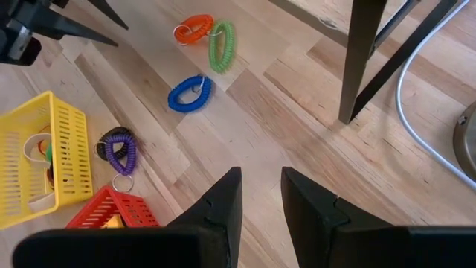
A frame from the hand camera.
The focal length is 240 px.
In a mirrored copy of the camera image, which side of the green coil at (220, 62) would the purple coil at (123, 138) appear on: left or right?
=> Right.
If I drag the purple coil at (123, 138) straight toward the green coil at (220, 62), which way does it move in the image, left or right?
=> Right.
